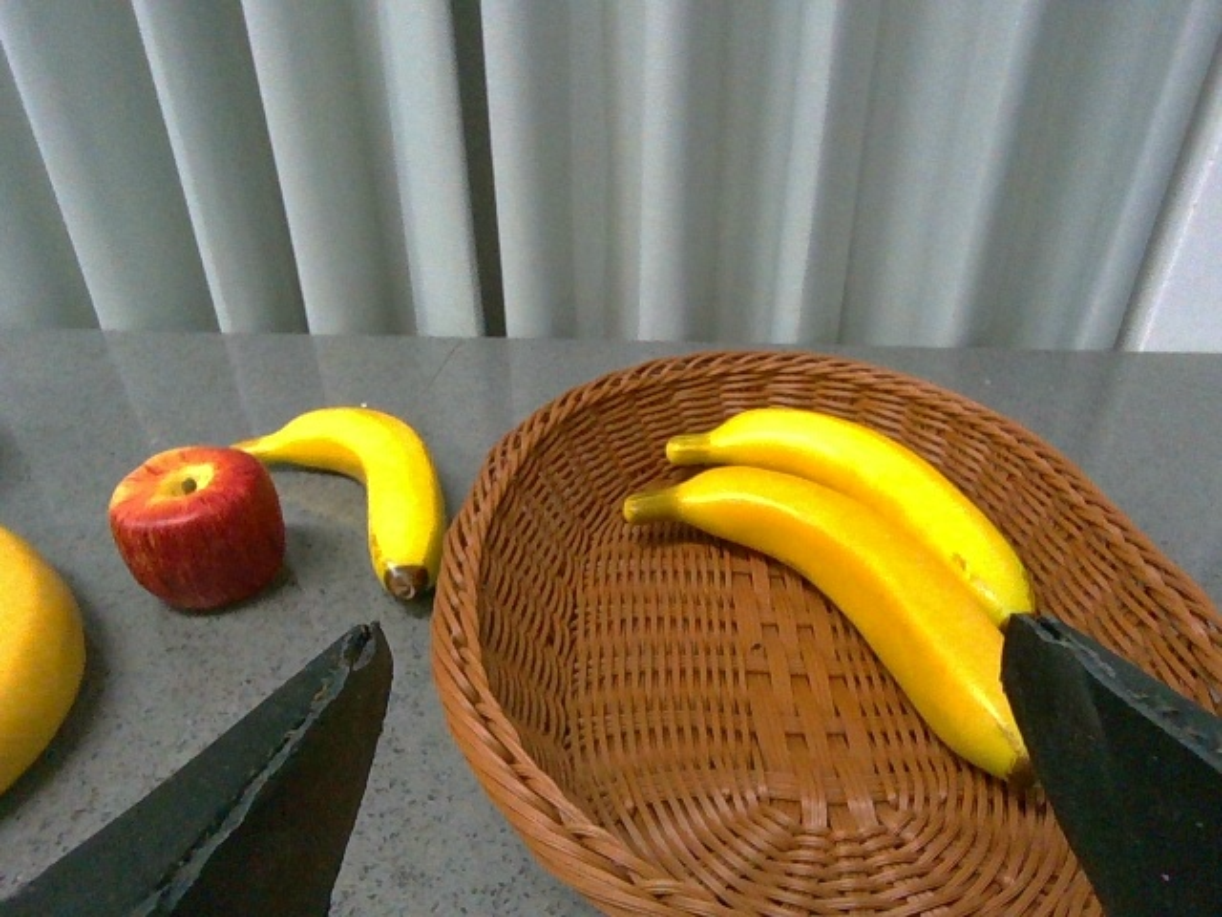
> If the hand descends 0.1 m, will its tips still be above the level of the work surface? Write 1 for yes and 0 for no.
1
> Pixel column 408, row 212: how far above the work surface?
roughly 0.101 m
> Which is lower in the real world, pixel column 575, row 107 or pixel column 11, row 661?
pixel column 11, row 661
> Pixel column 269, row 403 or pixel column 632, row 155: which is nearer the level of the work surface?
pixel column 269, row 403
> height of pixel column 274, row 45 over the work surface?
roughly 0.221 m
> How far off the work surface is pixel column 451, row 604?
roughly 0.063 m
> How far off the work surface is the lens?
roughly 0.229 m
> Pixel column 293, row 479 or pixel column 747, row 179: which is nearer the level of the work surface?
pixel column 293, row 479
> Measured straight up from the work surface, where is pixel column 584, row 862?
roughly 0.067 m
